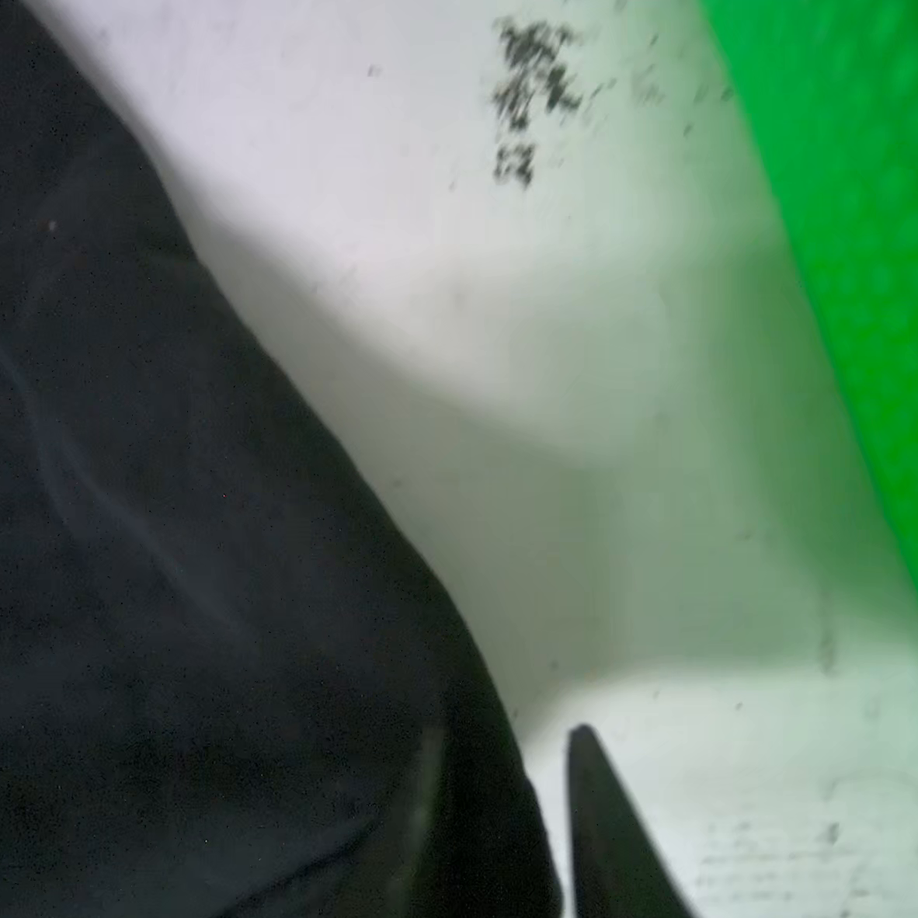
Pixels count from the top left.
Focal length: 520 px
Approach-axis distance from fingertips to the black cloth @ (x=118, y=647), please. Use centimeters. -> 3.2
In the left-right direction, how far is the black cloth from the fingers? Use centimeters. Positive means right. -> -9.2
